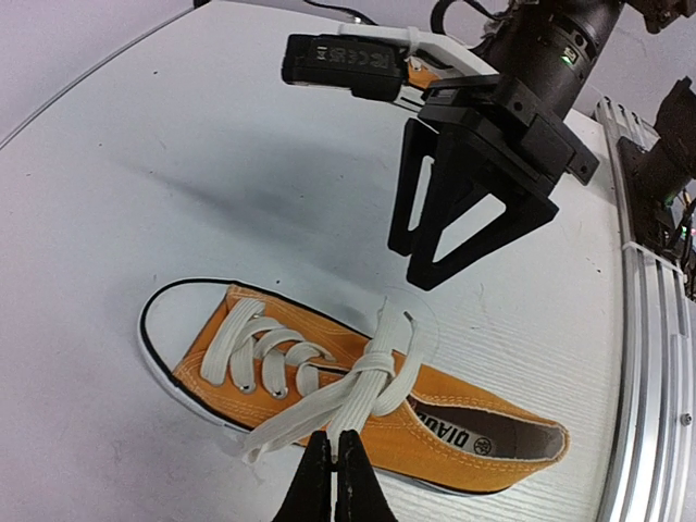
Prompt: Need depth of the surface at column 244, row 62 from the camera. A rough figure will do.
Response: 0.42 m

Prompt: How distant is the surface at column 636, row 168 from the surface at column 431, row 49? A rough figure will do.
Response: 0.39 m

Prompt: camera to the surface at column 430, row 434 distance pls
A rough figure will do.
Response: 0.16 m

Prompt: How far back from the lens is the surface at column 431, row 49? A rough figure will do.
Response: 0.15 m

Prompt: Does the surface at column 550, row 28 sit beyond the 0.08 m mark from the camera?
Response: yes

